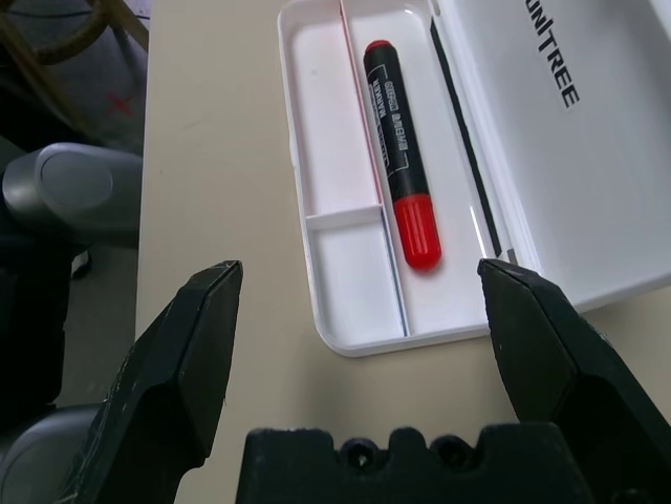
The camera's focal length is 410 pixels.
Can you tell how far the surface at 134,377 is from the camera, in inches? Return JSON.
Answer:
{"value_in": 2.9}
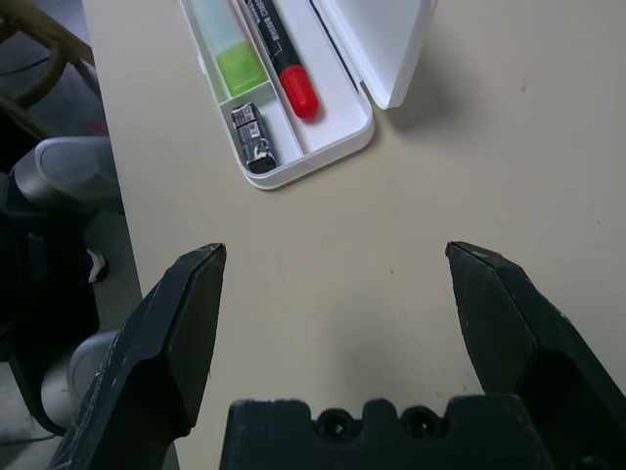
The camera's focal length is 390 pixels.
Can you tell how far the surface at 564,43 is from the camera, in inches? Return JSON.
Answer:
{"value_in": 8.6}
